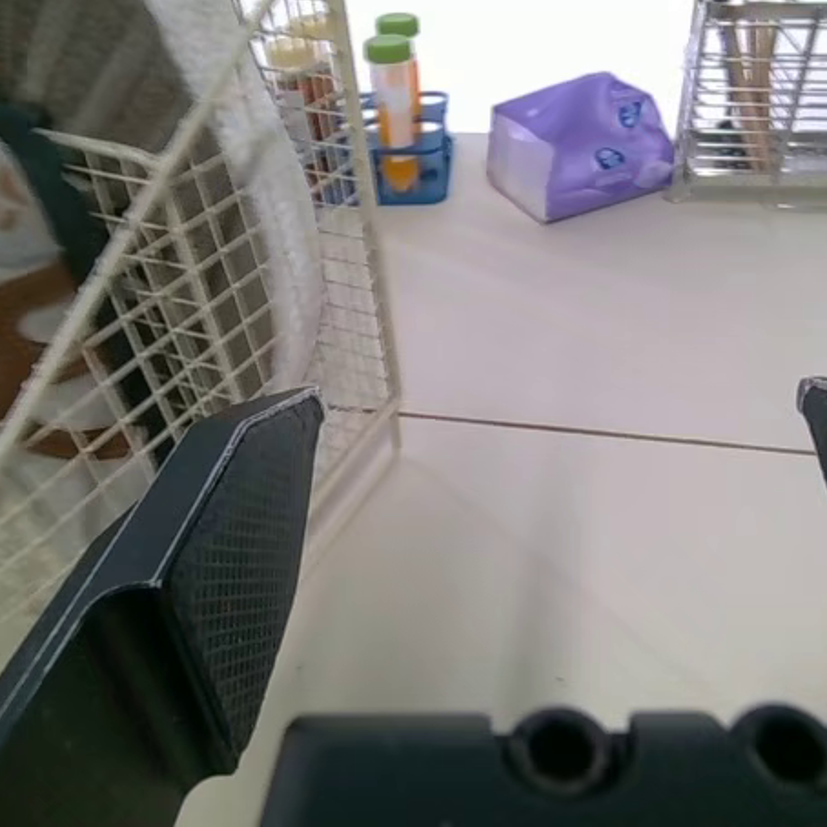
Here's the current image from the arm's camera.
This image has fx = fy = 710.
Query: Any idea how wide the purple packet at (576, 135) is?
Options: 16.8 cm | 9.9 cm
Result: 9.9 cm
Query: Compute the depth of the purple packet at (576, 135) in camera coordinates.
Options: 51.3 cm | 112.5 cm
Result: 51.3 cm
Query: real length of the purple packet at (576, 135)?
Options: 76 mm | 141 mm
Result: 141 mm
